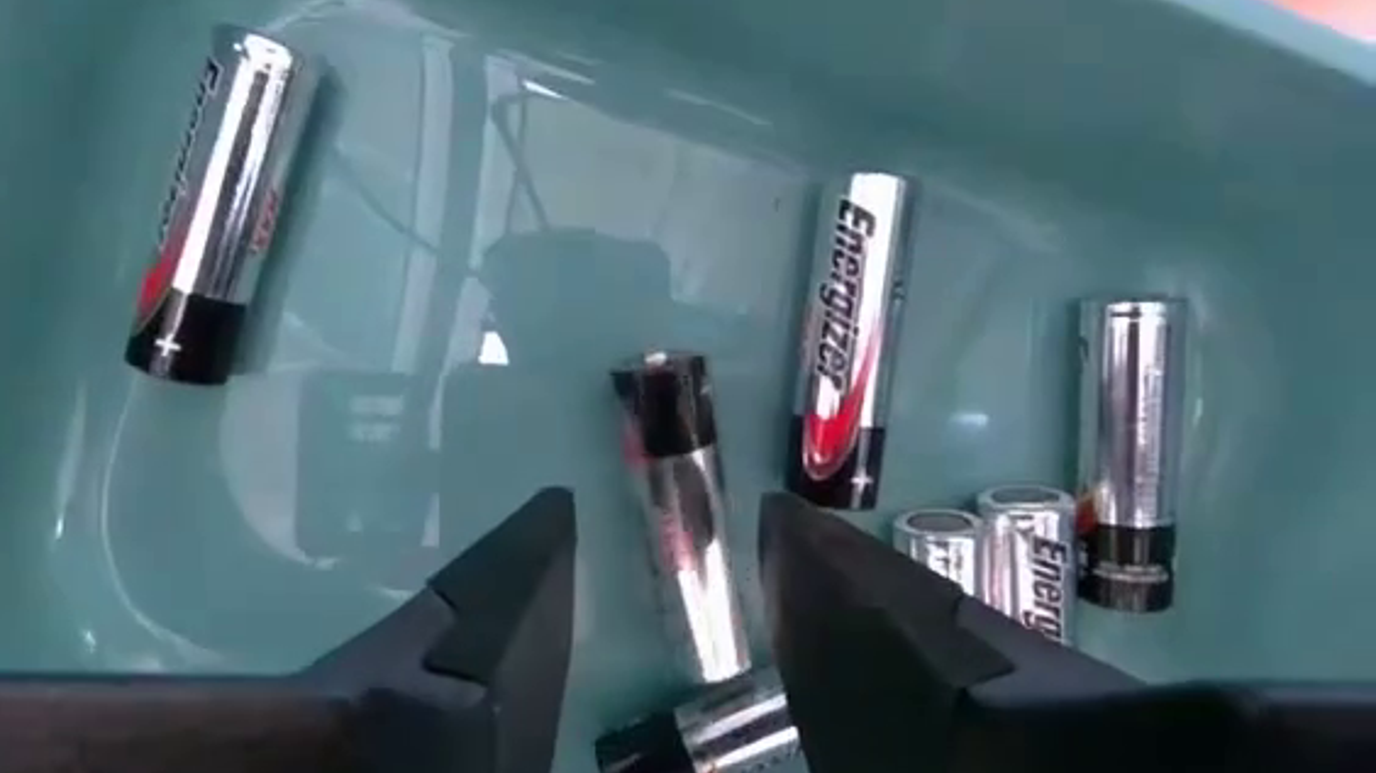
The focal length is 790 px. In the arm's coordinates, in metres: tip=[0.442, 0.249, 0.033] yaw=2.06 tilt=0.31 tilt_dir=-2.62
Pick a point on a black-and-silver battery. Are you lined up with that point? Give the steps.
Black-and-silver battery: pixel (257, 89)
Where the gripper would land: (670, 516)
Error right in the picture ≈ -0.058 m
Error up in the picture ≈ 0.061 m
Picture right, in the arm's axes = (cos(yaw), sin(yaw)) = (cos(2.06), sin(2.06)) = (-0.470, 0.883)
Picture up, in the arm's axes = (-sin(yaw), cos(yaw)) = (-0.883, -0.470)
Move = error right × picture right + error up × picture up = -0.058 × (-0.470, 0.883) + 0.061 × (-0.883, -0.470) = (-0.027, -0.080) m
Goal = tip + move = (0.442, 0.249) + (-0.027, -0.080) = (0.415, 0.169) m
Length of the move = √((-0.027)² + (-0.080)²) = 0.084 m
Lined up (within 0.02 m)? 0.084 ≥ 0.02, so no
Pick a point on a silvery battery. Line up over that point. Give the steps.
Silvery battery: pixel (1025, 510)
Where the gripper would land: (670, 516)
Error right in the picture ≈ 0.055 m
Error up in the picture ≈ 0.000 m
Picture right, in the arm's axes = (cos(yaw), sin(yaw)) = (cos(2.06), sin(2.06)) = (-0.470, 0.883)
Picture up, in the arm's axes = (-sin(yaw), cos(yaw)) = (-0.883, -0.470)
Move = error right × picture right + error up × picture up = 0.055 × (-0.470, 0.883) + 0.000 × (-0.883, -0.470) = (-0.026, 0.049) m
Goal = tip + move = (0.442, 0.249) + (-0.026, 0.049) = (0.416, 0.298) m
Length of the move = √((-0.026)² + 0.049²) = 0.055 m
Lined up already (within 0.02 m)? 0.055 ≥ 0.02, so no
